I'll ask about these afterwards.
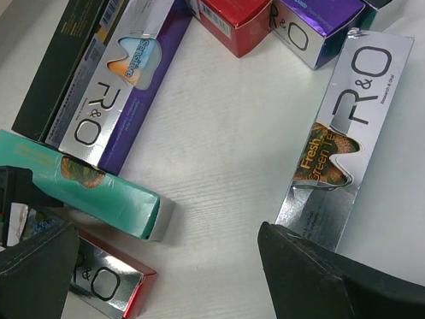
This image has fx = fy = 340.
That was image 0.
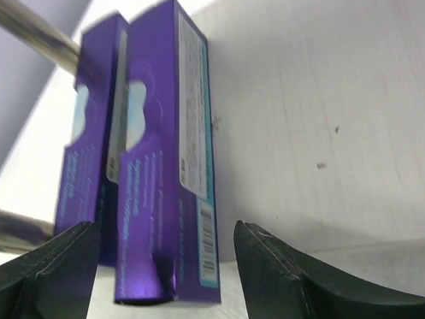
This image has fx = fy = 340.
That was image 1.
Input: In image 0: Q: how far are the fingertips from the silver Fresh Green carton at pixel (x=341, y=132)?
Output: 17.3 centimetres away.
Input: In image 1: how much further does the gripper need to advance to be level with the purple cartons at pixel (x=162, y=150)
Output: Roughly 4.2 centimetres.
